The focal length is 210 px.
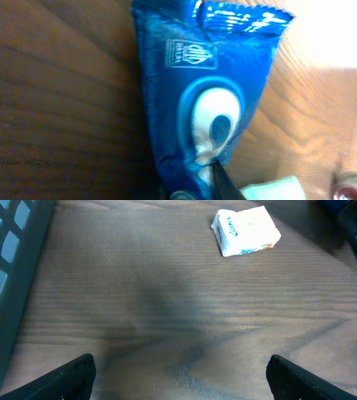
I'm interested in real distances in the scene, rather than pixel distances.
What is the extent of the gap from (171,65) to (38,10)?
0.042 meters

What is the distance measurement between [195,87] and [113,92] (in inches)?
1.24

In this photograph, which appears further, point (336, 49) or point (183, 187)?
point (336, 49)

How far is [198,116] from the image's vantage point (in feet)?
0.230

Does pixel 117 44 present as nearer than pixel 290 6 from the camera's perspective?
Yes

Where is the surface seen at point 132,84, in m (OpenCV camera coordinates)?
(-0.019, -0.006, 0.085)

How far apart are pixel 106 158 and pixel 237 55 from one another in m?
0.063

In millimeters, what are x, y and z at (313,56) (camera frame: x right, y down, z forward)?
(159, -51, 239)

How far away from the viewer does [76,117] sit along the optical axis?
7.1 centimetres

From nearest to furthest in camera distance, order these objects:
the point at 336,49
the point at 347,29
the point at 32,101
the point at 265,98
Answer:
the point at 32,101
the point at 265,98
the point at 336,49
the point at 347,29

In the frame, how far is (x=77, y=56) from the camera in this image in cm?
6.9

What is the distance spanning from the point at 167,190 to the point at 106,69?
48 millimetres

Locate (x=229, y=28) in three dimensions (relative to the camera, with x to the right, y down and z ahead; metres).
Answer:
(0.020, -0.027, 0.078)

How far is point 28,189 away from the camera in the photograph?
64 mm

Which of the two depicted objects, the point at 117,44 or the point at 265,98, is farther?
the point at 265,98

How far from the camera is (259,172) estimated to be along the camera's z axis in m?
0.172

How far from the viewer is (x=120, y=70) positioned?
8.0 cm

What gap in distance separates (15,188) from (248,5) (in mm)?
151

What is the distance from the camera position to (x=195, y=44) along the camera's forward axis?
0.071 metres

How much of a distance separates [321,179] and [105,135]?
0.365 meters

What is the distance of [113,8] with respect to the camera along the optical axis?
7.5 cm

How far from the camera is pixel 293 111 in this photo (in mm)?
213

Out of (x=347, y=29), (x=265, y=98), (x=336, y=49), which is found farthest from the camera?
(x=347, y=29)
